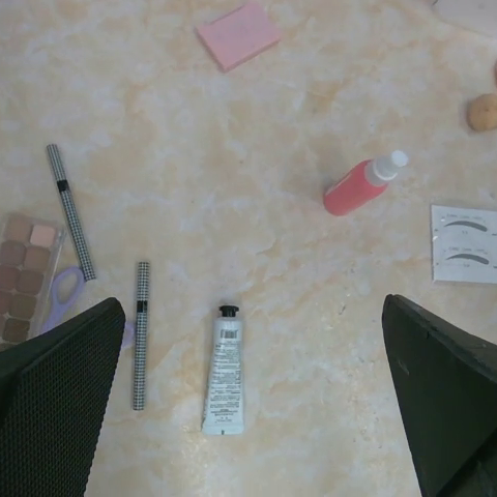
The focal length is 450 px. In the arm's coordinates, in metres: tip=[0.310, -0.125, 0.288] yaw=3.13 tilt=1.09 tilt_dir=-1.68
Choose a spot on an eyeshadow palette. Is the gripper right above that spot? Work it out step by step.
Eyeshadow palette: at (30, 237)
Where the gripper would land: (195, 330)
Error right in the picture ≈ -0.149 m
Error up in the picture ≈ 0.078 m
Picture right, in the arm's axes = (cos(yaw), sin(yaw)) = (cos(3.13), sin(3.13)) = (-1.000, 0.012)
Picture up, in the arm's axes = (-sin(yaw), cos(yaw)) = (-0.012, -1.000)
Move = error right × picture right + error up × picture up = -0.149 × (-1.000, 0.012) + 0.078 × (-0.012, -1.000) = (0.148, -0.080) m
Target = tip + move = (0.310, -0.125) + (0.148, -0.080) = (0.458, -0.205) m
Length of the move = √(0.148² + (-0.080)²) = 0.168 m
Lined up (within 0.02 m)? 0.168 ≥ 0.02, so no
